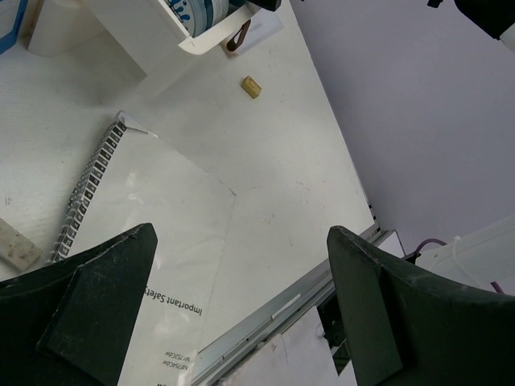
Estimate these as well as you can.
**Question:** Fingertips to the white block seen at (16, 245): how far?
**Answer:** 206 millimetres.

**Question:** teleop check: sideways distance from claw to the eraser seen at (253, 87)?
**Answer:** 5 millimetres to the right.

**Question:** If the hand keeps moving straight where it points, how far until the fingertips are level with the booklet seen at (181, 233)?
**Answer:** 110 millimetres.

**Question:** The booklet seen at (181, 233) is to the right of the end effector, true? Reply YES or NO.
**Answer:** NO.

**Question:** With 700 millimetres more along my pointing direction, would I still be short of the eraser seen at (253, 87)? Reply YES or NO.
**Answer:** NO.

